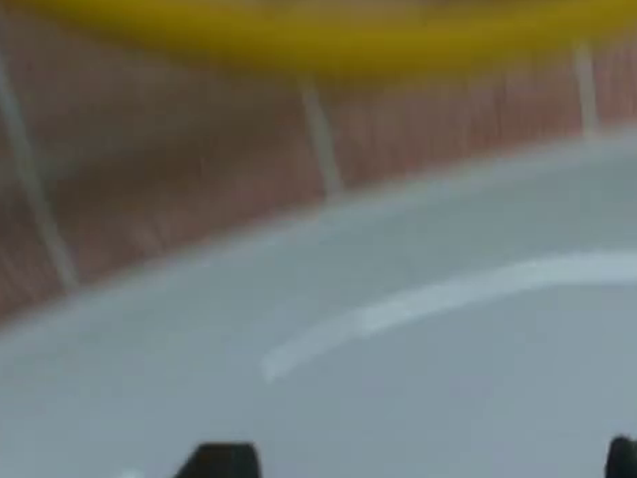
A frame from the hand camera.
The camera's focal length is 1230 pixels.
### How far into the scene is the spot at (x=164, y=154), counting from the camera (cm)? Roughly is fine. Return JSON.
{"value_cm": 21}

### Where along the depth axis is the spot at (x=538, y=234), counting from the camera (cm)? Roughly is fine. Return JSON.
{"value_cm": 21}

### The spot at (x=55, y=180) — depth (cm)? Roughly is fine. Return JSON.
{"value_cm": 21}

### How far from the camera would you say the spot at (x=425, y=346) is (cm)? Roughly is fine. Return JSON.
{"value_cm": 22}

